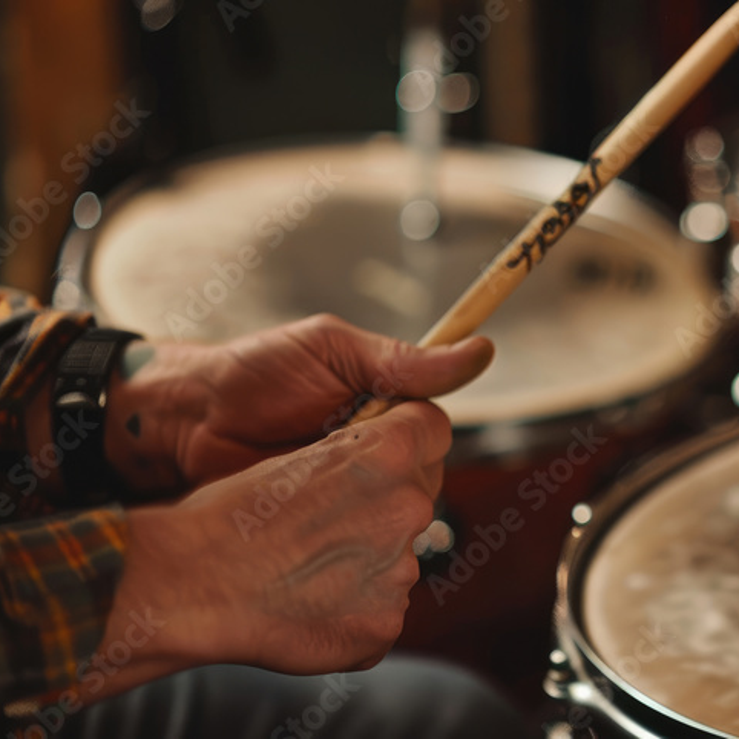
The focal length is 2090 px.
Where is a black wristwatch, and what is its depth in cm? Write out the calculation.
Pixel: (86, 411)
Edge pixels: (80, 502), (92, 328)
Span in the image = sqrt((92 - 80)**2 + (502 - 328)**2) = 174 px
Physical span ~ 7.4 cm
Depth = focal length * physical span / span in the image = 2090 * 7.4 / 174 = 88.9 cm
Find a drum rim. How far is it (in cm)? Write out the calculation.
Pixel: (474, 433)
Edge pixels: (69, 218), (701, 371)
Span in the image = sqrt((701 - 69)**2 + (371 - 218)**2) = 650 px
Physical span ~ 35.6 cm
Depth = focal length * physical span / span in the image = 2090 * 35.6 / 650 = 114.5 cm
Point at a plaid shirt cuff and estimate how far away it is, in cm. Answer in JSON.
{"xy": [46, 609], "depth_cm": 75.4}
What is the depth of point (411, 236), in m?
1.326
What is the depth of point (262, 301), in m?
1.219
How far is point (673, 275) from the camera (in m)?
1.282
